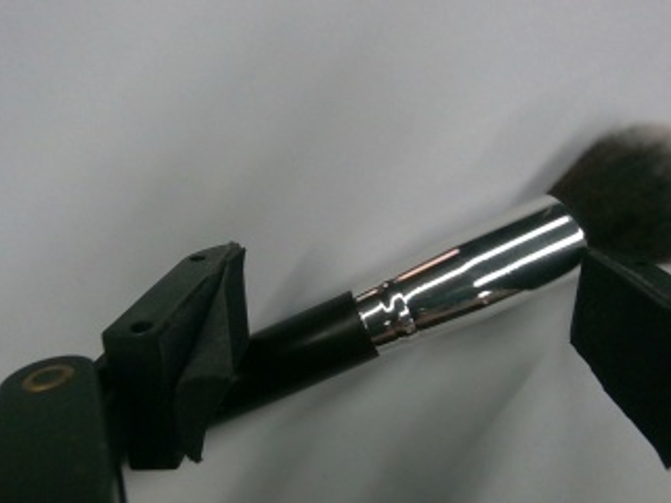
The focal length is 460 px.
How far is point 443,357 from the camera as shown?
4.36 inches

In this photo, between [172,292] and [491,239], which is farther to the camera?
[491,239]

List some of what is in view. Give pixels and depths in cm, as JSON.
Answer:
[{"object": "makeup brush", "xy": [477, 265], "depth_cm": 10.0}]

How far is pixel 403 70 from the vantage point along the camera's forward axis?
118 millimetres

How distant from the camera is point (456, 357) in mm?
110

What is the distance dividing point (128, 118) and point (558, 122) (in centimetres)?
11.3

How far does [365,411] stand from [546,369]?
0.149 feet

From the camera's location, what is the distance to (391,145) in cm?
11.7

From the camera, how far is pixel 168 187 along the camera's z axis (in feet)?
0.398

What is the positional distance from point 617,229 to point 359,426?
7.7cm

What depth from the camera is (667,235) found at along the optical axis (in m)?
0.108

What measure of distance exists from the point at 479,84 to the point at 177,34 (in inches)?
3.22

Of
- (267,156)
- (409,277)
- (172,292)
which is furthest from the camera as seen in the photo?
(267,156)

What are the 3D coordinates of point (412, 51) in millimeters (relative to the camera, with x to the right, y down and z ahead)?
(20, -53, 119)

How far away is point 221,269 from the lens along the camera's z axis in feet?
0.285

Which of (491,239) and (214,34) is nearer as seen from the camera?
(491,239)

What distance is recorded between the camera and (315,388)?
113 millimetres

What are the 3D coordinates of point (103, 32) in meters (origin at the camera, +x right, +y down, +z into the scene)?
(-0.063, -0.060, 0.127)
